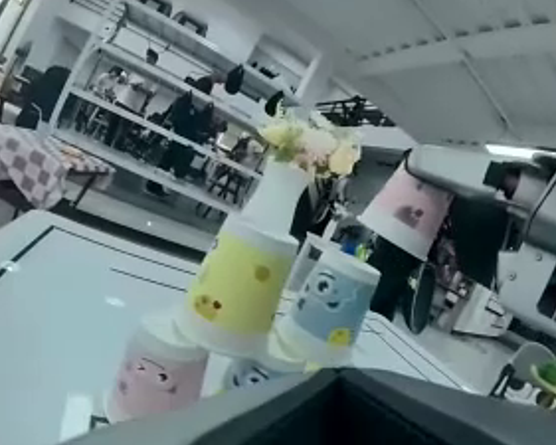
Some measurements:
The depth of the spot at pixel [404, 105] minus the depth of the yellow cup @ [240, 283] comes out to 3.72 m.
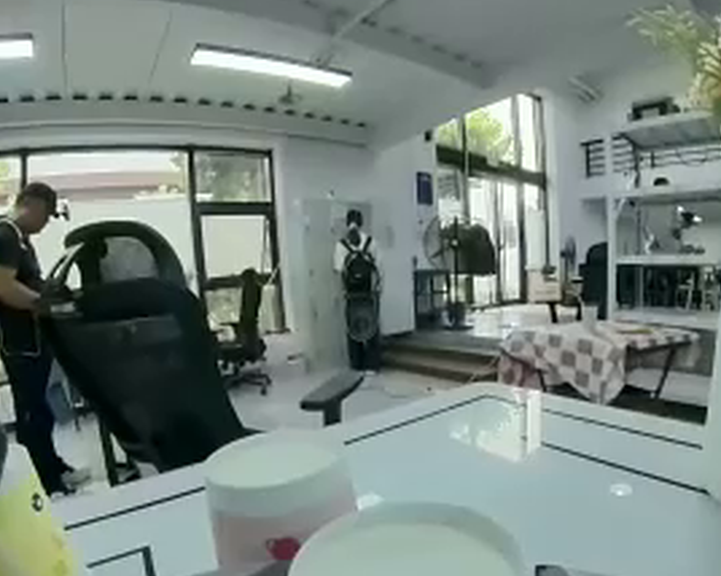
The depth of the spot at pixel [230, 321] minus the depth of the spot at pixel [224, 547] comes out to 4.10 m.
